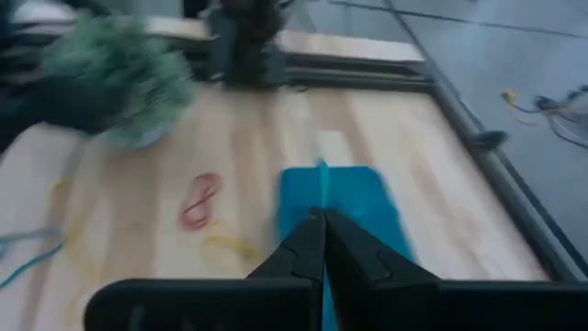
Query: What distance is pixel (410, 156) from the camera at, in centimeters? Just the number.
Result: 47.8
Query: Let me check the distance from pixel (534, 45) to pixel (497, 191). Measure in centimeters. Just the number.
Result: 370.4
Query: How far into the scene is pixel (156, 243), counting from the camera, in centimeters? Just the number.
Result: 31.2
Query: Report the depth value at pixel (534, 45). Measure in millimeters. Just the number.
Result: 3134
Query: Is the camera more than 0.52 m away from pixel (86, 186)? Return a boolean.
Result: false
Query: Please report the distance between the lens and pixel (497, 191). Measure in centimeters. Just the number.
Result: 46.8
